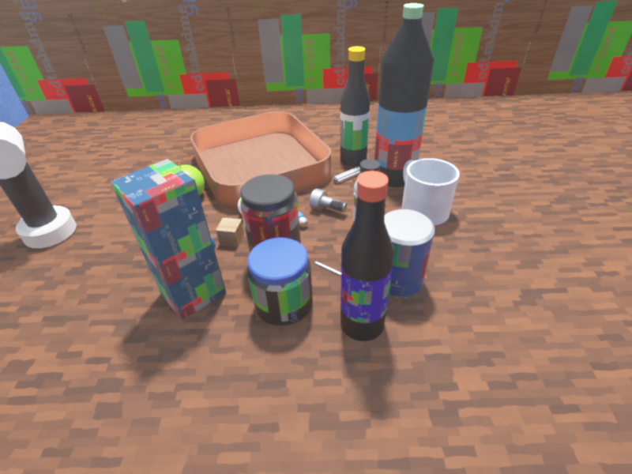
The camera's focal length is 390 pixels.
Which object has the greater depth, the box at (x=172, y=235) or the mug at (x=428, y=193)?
That's the mug.
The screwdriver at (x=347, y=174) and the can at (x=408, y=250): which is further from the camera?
The screwdriver, by depth.
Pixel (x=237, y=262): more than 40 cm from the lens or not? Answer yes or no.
yes
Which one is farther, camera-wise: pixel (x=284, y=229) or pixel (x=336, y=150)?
My answer is pixel (x=336, y=150).
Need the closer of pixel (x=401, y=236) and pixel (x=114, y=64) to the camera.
Pixel (x=401, y=236).
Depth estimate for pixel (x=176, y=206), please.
I'd estimate 45.1 cm.
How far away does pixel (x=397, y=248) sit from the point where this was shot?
Approximately 49.9 cm.
